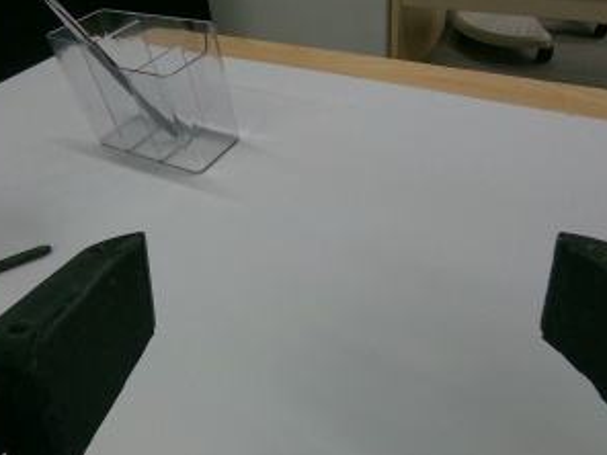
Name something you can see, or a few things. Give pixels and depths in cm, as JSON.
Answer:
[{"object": "silvery pen", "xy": [105, 62], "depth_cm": 32.6}, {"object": "organiser", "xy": [150, 91], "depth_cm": 32.1}, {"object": "held pen", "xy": [1, 265], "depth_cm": 30.5}]

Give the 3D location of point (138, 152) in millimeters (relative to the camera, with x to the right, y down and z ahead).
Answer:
(-143, -65, 388)

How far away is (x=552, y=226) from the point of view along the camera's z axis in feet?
0.932

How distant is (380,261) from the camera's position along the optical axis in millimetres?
278

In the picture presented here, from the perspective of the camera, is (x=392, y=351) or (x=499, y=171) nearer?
(x=392, y=351)

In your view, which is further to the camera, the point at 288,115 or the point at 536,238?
the point at 288,115

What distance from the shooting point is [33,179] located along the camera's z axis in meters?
0.383

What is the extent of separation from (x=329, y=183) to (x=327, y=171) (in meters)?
0.016

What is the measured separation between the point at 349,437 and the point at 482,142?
0.255m

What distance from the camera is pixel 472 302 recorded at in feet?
0.821

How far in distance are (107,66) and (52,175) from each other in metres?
0.118

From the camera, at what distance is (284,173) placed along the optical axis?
1.158 feet

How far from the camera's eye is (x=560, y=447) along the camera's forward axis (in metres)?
0.192

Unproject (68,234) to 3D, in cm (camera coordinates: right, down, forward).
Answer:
(-17.2, 0.5, 32.7)

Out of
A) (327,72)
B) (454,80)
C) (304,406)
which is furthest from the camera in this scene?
(327,72)

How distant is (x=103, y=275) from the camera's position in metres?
0.077

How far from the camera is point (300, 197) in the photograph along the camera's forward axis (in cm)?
33.1

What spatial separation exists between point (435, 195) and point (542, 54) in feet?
5.637
